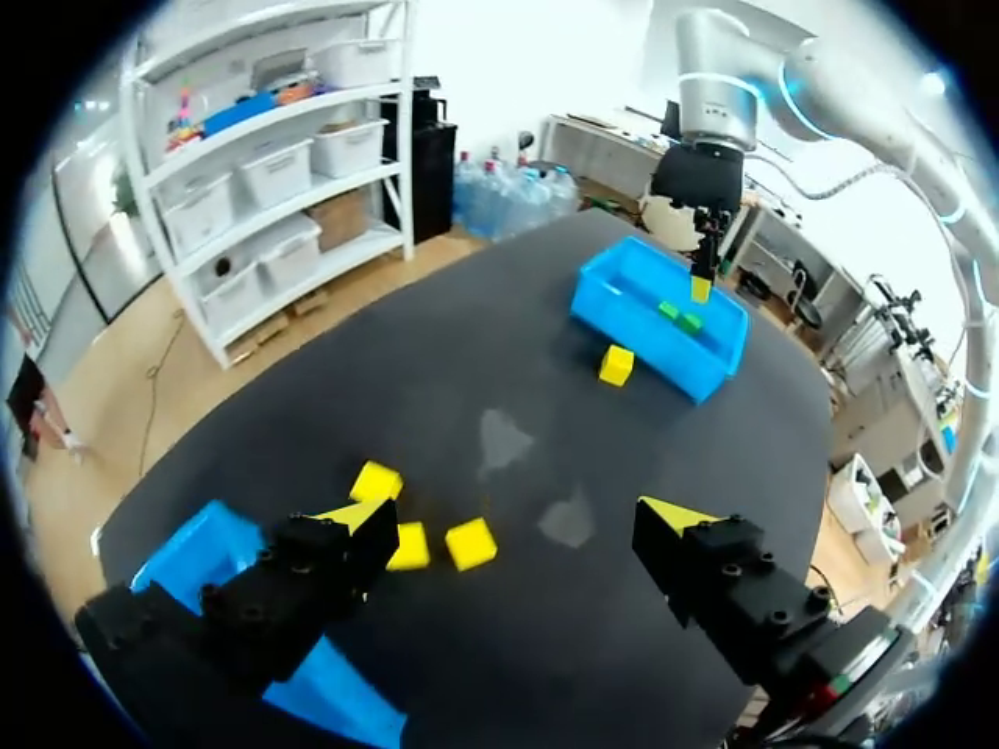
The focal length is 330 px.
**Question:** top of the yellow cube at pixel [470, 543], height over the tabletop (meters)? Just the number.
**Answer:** 0.029

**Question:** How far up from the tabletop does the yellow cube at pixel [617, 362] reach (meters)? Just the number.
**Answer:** 0.031

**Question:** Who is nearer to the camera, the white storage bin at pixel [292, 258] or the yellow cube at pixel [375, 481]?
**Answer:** yellow cube

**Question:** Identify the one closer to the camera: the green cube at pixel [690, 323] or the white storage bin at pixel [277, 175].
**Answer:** green cube

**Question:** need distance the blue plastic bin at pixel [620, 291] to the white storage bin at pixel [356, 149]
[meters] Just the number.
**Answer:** 1.253

